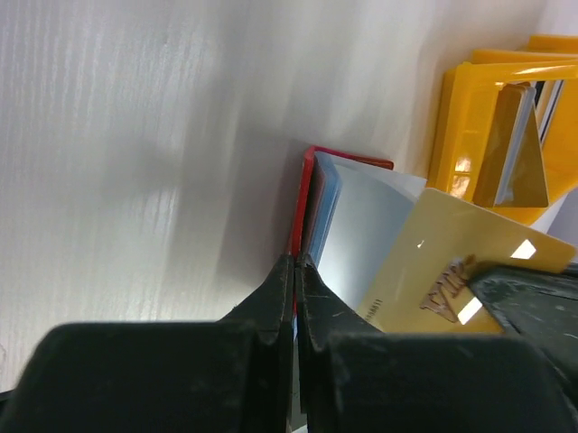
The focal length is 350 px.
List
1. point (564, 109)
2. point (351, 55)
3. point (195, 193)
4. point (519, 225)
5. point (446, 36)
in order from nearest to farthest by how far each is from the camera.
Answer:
point (519, 225)
point (195, 193)
point (351, 55)
point (446, 36)
point (564, 109)

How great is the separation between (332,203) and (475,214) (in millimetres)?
51

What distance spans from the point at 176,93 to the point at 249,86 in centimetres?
3.5

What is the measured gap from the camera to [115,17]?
121mm

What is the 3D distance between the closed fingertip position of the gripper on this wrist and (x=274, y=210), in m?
0.06

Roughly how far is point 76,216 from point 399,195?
0.13 metres

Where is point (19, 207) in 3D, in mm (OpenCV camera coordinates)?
(-99, -4, 126)

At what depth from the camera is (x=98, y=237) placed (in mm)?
148

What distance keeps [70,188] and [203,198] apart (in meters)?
0.06

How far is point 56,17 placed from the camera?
11.1cm

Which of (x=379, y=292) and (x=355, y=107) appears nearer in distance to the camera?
(x=379, y=292)

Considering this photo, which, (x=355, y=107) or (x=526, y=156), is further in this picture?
(x=526, y=156)

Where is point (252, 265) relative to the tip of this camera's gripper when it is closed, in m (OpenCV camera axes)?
(-0.026, 0.010, 0.063)

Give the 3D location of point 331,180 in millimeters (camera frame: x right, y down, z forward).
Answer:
(15, -14, 139)

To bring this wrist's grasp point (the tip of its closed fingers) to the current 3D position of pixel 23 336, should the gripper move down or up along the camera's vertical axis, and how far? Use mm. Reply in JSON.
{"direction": "down", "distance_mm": 31}

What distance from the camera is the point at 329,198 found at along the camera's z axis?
139 mm

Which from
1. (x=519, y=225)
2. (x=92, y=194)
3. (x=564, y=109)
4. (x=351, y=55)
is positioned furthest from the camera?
(x=564, y=109)

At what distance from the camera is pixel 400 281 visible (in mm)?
141

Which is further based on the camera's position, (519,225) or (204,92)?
(204,92)

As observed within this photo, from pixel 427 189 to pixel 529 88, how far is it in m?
0.15

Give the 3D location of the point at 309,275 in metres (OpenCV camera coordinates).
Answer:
(0.005, 0.019, 0.114)

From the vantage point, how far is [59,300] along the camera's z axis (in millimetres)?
149

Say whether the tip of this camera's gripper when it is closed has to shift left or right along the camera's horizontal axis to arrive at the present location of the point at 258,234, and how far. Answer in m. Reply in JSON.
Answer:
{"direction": "left", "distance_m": 0.021}

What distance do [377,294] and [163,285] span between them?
0.11m

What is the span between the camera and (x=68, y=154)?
0.13 meters

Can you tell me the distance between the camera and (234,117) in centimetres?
16.4

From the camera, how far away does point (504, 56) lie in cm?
24.2
